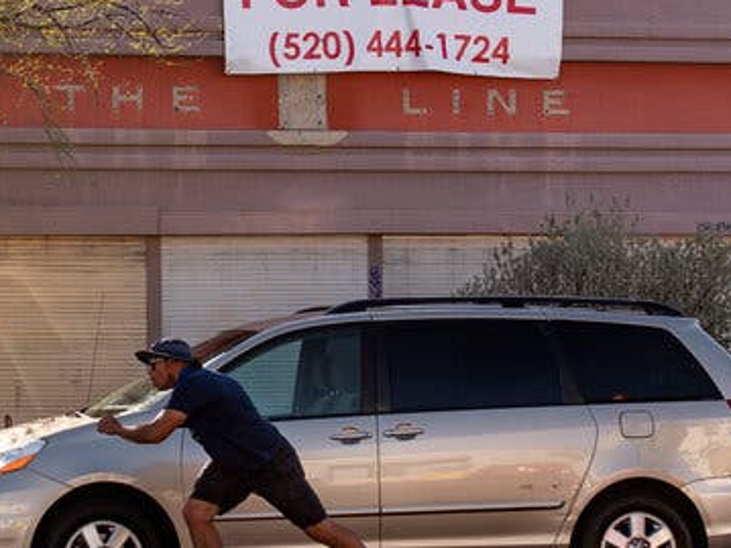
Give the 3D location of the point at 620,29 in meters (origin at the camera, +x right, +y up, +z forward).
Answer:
(2.33, 2.24, 19.15)

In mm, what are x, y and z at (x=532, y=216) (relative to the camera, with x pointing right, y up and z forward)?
(1496, 511, 18732)

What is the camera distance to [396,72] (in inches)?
733

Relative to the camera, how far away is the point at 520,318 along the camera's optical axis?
12.4m

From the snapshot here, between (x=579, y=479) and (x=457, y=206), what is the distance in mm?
6939

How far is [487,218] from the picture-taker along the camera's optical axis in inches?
736

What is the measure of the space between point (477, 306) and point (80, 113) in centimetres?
644

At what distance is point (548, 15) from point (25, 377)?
5.72 m

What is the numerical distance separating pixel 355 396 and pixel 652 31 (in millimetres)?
8221

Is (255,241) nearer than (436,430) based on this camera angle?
No

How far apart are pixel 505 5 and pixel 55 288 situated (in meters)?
4.78

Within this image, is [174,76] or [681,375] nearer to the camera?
[681,375]

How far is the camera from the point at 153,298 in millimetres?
18011

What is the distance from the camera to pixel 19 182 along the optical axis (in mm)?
17769

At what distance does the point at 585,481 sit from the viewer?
39.7 feet

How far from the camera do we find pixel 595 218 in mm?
17041

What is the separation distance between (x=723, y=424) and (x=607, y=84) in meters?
7.42

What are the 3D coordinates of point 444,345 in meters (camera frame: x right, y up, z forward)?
(0.47, -0.42, 12.26)

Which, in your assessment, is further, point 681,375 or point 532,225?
point 532,225

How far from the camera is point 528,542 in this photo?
39.7ft

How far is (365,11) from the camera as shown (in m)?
18.5
